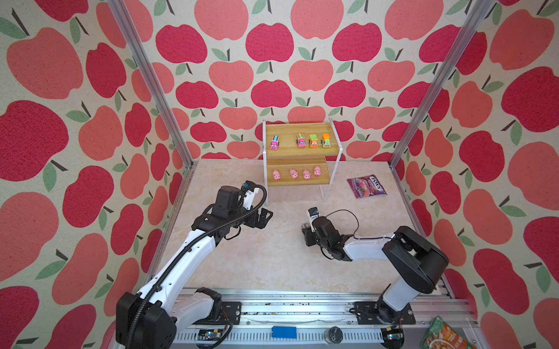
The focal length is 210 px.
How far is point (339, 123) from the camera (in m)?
1.087
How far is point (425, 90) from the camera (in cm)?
94.3
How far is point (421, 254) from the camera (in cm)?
49.5
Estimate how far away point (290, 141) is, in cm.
83.6
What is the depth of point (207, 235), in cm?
52.4
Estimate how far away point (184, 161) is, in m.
1.242
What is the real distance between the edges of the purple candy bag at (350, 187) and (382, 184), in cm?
16.4
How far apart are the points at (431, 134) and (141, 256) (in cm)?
135.1
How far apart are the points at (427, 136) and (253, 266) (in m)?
0.977
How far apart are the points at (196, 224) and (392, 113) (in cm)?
101.2
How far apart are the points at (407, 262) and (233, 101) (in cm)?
91.4
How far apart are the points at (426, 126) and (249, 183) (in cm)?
87.9
